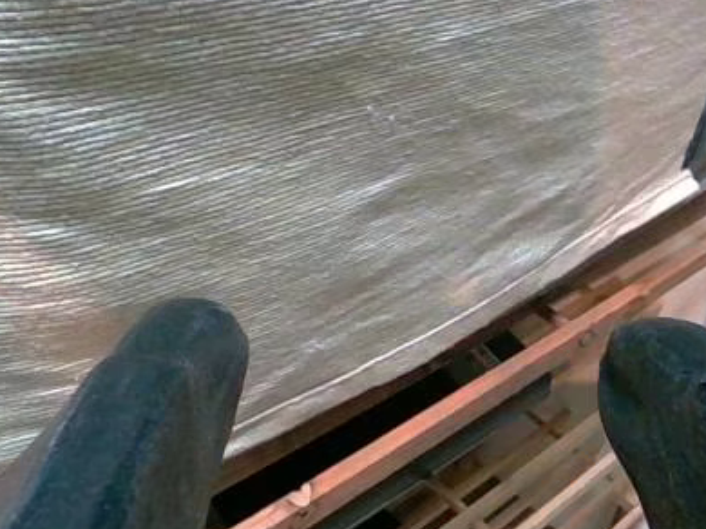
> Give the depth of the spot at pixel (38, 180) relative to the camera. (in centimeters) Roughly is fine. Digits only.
15
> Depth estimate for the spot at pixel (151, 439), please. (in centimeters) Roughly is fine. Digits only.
7
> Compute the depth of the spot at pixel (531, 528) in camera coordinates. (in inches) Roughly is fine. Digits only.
19
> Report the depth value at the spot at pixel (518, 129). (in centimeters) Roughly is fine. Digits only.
24
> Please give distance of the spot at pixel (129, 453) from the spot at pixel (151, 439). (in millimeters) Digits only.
3
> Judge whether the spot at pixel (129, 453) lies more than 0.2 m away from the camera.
no
